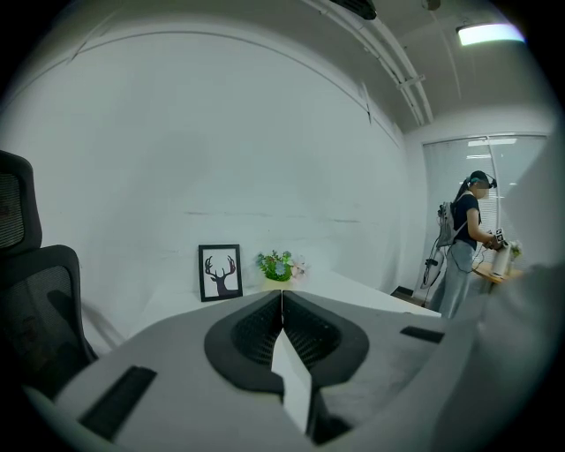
Which is closer to where the photo was taken from, the point at (399, 176) or the point at (310, 213)?
point at (310, 213)
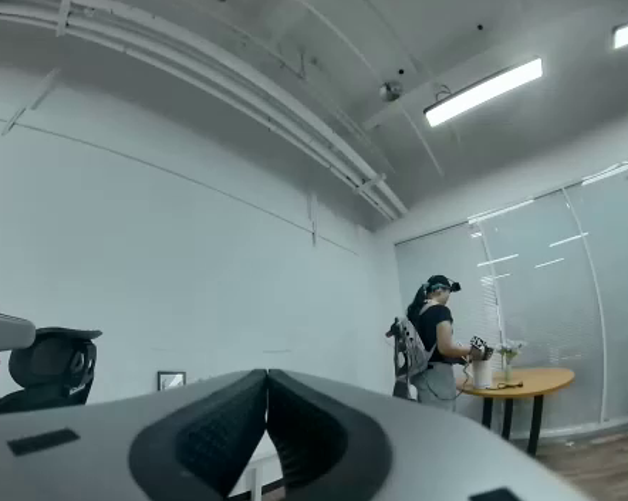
Which is closer to where the photo was taken from, the point at (134, 263) or the point at (132, 124)?
point at (134, 263)
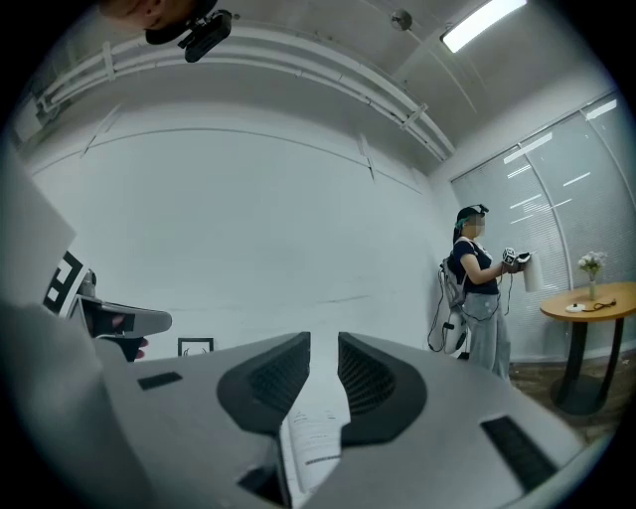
Which is closer to where the photo was taken from, the point at (297, 139) or the point at (245, 275)?
point at (245, 275)
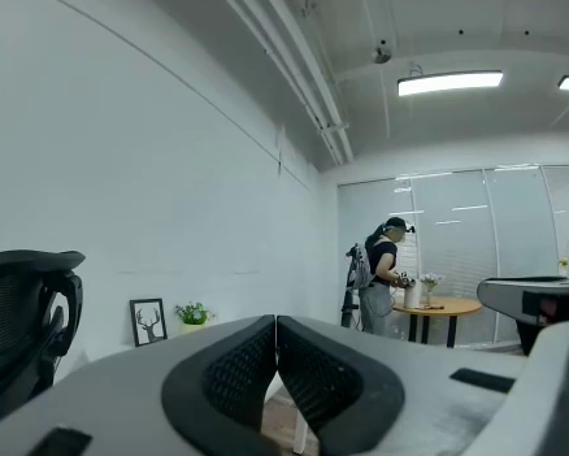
Which is closer to where the photo was taken from, the point at (295, 199) or the point at (166, 330)?
point at (166, 330)
